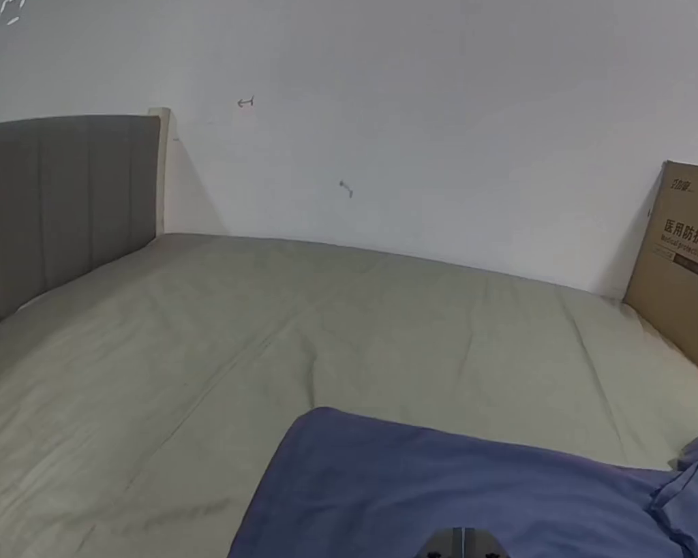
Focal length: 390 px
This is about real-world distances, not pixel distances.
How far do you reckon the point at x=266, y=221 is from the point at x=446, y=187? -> Approximately 53.4 cm.
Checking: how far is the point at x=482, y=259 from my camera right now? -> It's 111.6 cm away.
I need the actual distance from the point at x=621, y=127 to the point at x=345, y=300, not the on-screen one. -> Looks like 96.9 cm.
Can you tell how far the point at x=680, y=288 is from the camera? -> Around 76.8 cm.
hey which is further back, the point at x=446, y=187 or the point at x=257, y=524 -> It's the point at x=446, y=187.
